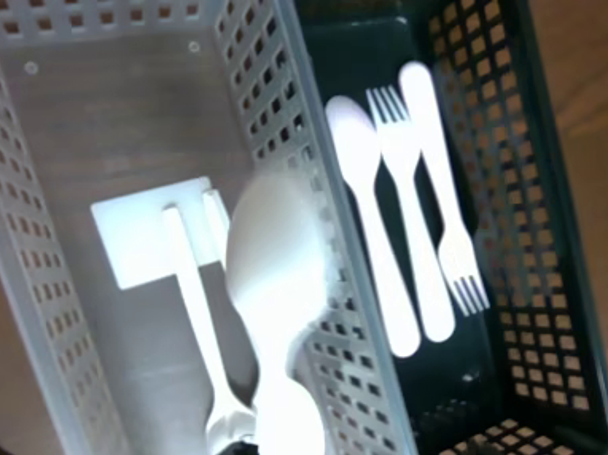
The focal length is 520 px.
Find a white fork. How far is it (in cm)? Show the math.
Pixel: (400, 140)
Opposite edges: (385, 88), (446, 337)
Apparent size = √((446 − 385)² + (337 − 88)²) = 256 px
Real size ≈ 15.7 cm
Depth = focal length × real size ÷ apparent size = 520 × 15.7 ÷ 256 = 31.9 cm
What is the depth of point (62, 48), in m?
0.250
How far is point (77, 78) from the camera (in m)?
0.253
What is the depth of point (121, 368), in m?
0.263
